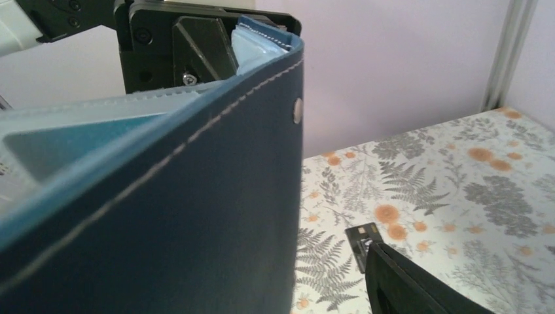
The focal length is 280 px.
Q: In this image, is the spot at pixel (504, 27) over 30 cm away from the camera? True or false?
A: true
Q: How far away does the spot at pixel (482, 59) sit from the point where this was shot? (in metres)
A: 0.604 m
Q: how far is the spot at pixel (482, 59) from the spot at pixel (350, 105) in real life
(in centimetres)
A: 29.7 cm
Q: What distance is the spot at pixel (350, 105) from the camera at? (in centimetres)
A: 63.3 cm
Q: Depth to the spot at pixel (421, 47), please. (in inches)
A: 22.5 in
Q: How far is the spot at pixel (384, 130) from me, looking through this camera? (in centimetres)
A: 68.6 cm
